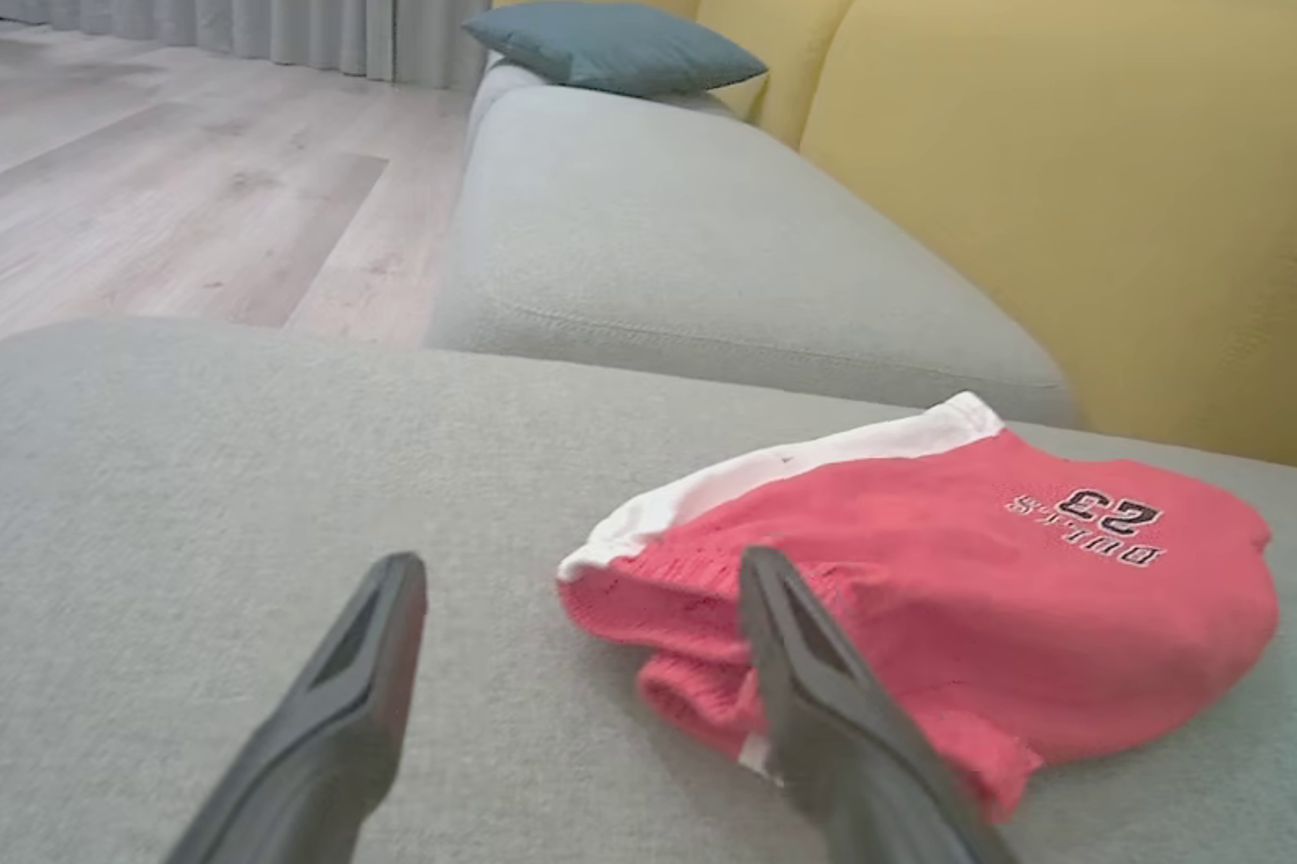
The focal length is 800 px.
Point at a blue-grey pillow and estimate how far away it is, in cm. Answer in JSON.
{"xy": [621, 49], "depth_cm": 153.2}
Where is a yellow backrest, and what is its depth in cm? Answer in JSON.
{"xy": [1260, 175], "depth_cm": 58.7}
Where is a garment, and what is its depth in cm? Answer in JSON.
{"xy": [1041, 587], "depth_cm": 22.7}
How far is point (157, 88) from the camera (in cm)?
253.5
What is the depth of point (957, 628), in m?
0.20
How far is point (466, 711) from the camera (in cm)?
22.7
